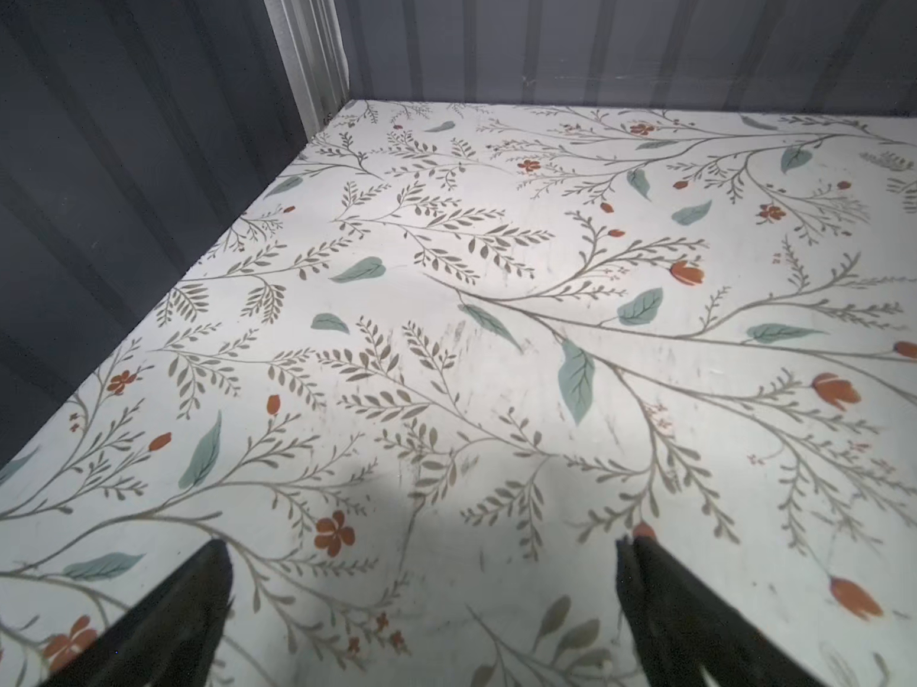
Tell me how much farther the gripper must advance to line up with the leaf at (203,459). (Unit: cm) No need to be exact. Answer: Close to 7 cm.
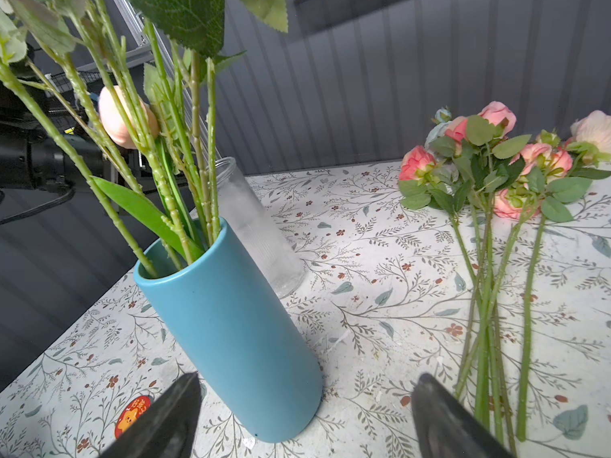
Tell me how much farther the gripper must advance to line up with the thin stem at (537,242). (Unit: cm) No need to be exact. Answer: Close to 24 cm.
